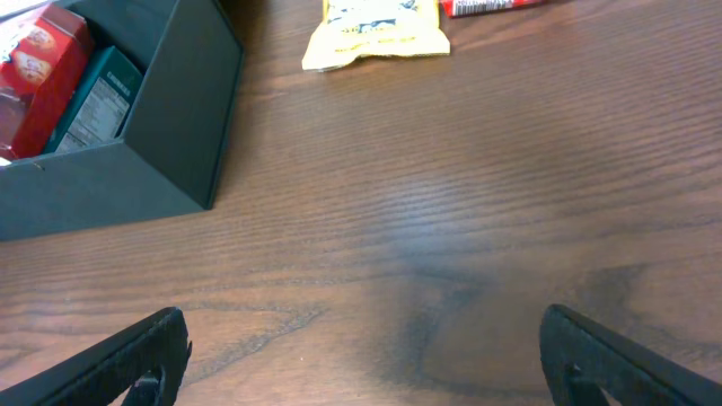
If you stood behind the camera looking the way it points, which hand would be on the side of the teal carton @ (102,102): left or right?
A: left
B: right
A: left
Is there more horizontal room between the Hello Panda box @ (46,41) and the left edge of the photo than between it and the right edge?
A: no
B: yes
A: no
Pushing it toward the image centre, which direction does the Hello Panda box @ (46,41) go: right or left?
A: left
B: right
B: right
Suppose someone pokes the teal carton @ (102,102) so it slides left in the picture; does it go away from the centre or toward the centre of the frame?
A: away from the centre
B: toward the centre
A: away from the centre
